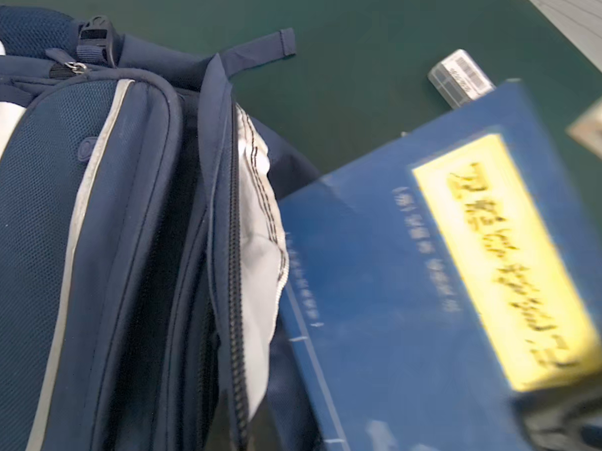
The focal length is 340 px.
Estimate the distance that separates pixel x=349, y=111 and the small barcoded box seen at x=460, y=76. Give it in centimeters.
~12.0 cm

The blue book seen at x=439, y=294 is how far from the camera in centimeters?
That's 14.8 cm.

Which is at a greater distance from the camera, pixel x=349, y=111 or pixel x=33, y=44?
That's pixel x=349, y=111.

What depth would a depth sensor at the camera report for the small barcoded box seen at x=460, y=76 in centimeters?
About 38.1 cm.

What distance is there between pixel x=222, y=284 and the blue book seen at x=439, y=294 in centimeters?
approx 9.6 cm

